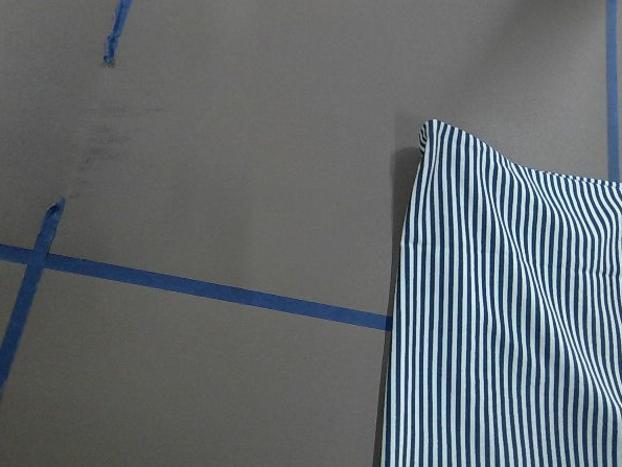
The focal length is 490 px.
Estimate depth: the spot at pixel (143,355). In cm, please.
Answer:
The depth is 30.4 centimeters.
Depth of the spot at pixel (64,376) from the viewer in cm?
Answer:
Maybe 29.5 centimeters.
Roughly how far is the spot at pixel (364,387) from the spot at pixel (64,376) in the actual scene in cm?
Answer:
~18.7 centimeters
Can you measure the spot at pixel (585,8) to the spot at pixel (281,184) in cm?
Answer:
Straight line: 31.7 centimeters.
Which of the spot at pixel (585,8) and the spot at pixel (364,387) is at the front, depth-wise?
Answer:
Closer: the spot at pixel (364,387)
